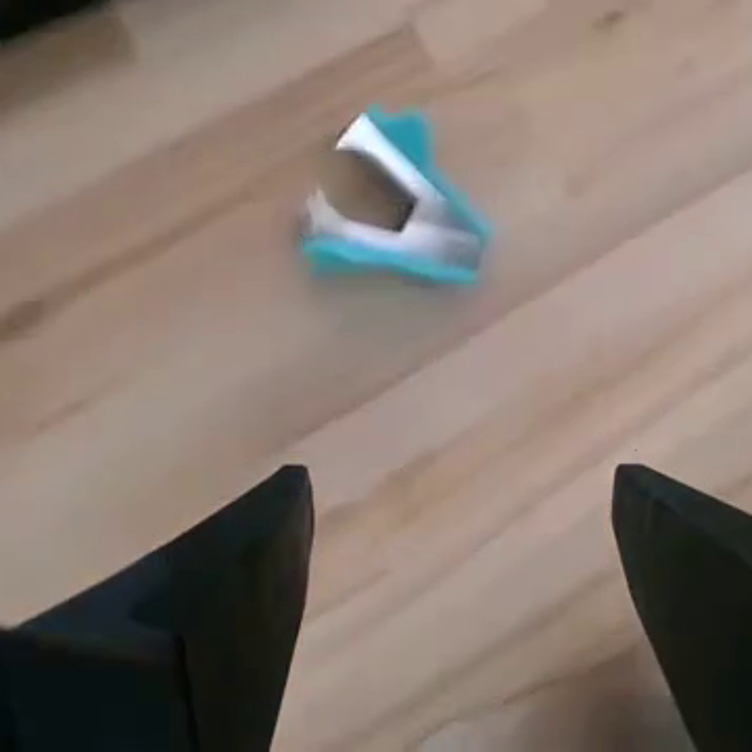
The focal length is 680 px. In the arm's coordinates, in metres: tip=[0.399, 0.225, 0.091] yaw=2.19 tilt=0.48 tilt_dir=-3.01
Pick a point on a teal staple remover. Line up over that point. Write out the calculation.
Teal staple remover: pixel (441, 239)
Spot straight below the gripper: (367, 469)
Gap right in the picture ~ 0.019 m
Gap up in the picture ~ 0.068 m
Picture right, in the arm's axes = (cos(yaw), sin(yaw)) = (cos(2.19), sin(2.19)) = (-0.580, 0.814)
Picture up, in the arm's axes = (-sin(yaw), cos(yaw)) = (-0.814, -0.580)
Move = gap right * picture right + gap up * picture up = 0.019 * (-0.580, 0.814) + 0.068 * (-0.814, -0.580) = (-0.066, -0.024) m
Target = tip + move = (0.399, 0.225) + (-0.066, -0.024) = (0.333, 0.201) m
Distance to move = sqrt((-0.066)**2 + (-0.024)**2) = 0.070 m
Lined up to begin with (within 0.02 m)? 0.070 >= 0.02, so no
